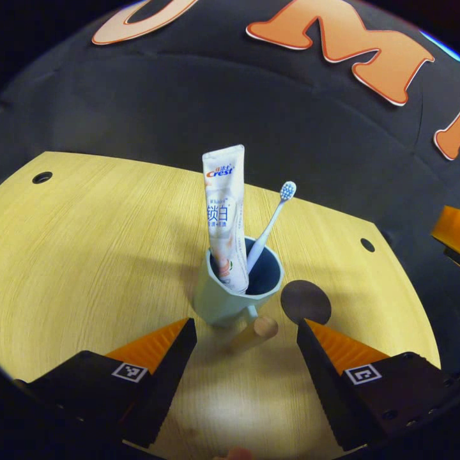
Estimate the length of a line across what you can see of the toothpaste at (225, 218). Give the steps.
True span ≈ 2.9 cm
Edges: (207, 219), (242, 218)
Apparent span = √((242 - 207)² + (219 - 218)²) = 35 px
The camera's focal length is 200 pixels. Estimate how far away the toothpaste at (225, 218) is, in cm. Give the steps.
Depth = focal length · true span / apparent span = 200 · 2.9 / 35 = 16.6 cm
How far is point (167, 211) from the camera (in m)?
0.338
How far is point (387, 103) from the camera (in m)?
0.294
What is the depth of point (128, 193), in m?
0.333
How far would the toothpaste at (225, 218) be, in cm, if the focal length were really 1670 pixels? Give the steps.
Depth = focal length · true span / apparent span = 1670 · 2.9 / 35 = 138.4 cm
